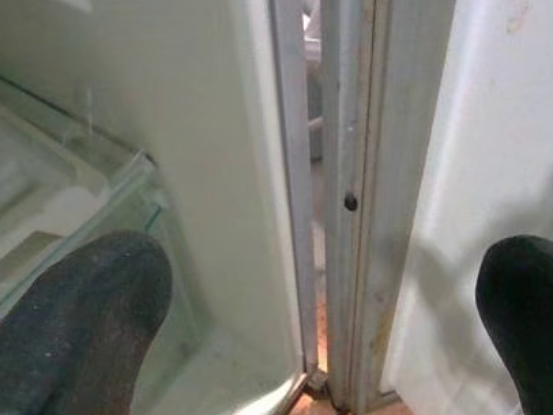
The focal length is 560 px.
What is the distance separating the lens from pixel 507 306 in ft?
0.303

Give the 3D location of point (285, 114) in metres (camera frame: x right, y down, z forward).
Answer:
(0.004, -0.038, 0.225)

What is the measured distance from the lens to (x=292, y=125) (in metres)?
0.229

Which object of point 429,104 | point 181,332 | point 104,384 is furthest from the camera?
point 181,332

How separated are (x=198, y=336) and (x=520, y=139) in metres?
0.362

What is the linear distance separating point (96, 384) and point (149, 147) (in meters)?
0.246

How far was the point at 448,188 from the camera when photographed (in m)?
0.226

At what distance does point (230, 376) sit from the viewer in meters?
0.469

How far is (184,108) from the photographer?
25.9 cm

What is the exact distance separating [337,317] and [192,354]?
17.8 centimetres

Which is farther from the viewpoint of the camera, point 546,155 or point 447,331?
point 447,331

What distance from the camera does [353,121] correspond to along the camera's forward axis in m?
0.214

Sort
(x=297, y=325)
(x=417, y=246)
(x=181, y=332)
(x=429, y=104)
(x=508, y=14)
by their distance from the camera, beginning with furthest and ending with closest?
1. (x=181, y=332)
2. (x=297, y=325)
3. (x=417, y=246)
4. (x=429, y=104)
5. (x=508, y=14)

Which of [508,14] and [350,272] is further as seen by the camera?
[350,272]

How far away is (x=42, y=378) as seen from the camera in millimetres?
59

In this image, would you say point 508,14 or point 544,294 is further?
point 508,14

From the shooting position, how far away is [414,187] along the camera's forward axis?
23.0cm

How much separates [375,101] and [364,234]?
0.085 metres

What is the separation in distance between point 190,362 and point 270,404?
80mm

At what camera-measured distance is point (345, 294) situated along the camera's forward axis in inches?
12.76

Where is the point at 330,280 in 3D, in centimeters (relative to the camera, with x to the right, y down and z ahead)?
(3.2, 4.4, 32.0)

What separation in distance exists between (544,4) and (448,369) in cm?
23.5

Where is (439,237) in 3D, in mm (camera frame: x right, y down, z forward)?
(76, 14, 253)
